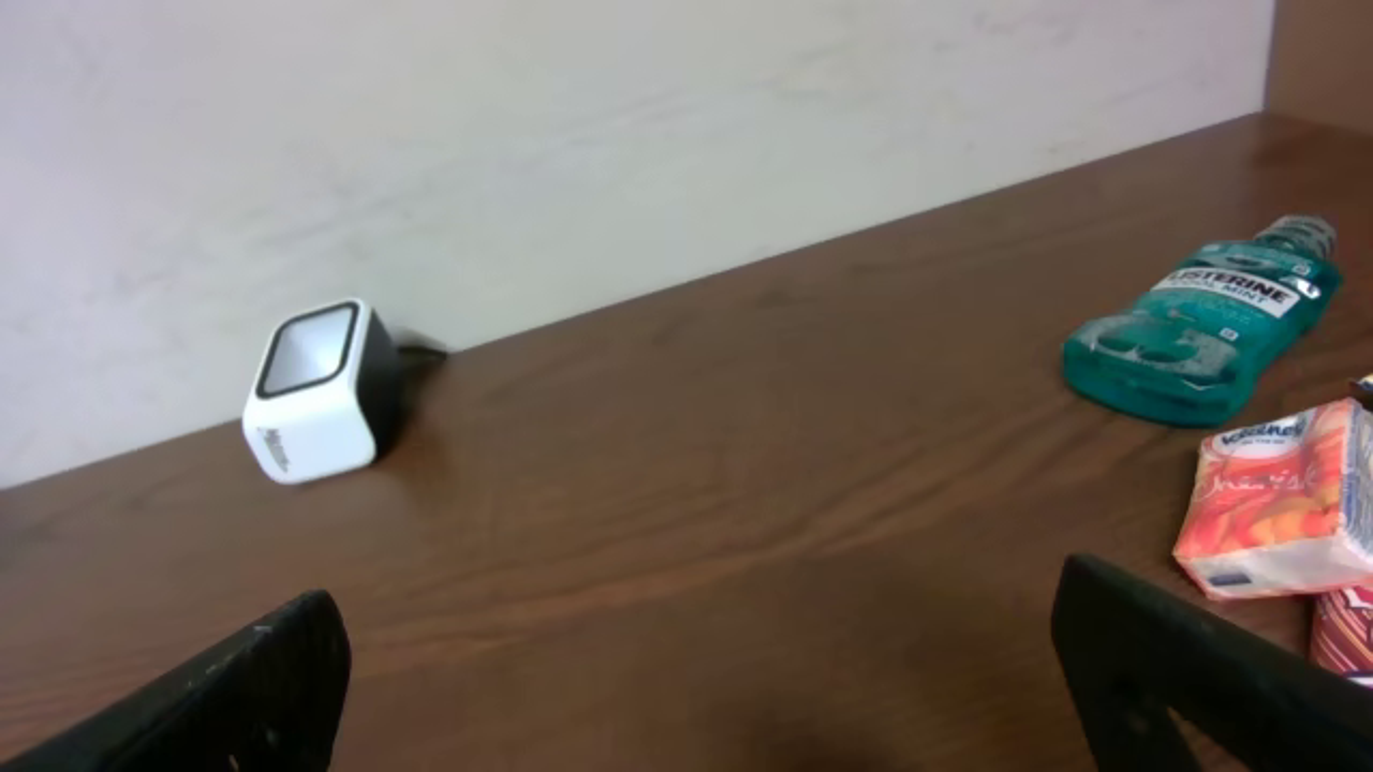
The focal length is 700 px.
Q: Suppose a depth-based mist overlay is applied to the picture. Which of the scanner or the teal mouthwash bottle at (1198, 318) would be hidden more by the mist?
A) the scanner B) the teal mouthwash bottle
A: A
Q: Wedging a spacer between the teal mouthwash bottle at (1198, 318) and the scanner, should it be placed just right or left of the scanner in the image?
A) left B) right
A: B
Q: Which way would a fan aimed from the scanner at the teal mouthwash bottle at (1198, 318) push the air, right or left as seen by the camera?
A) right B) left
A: A
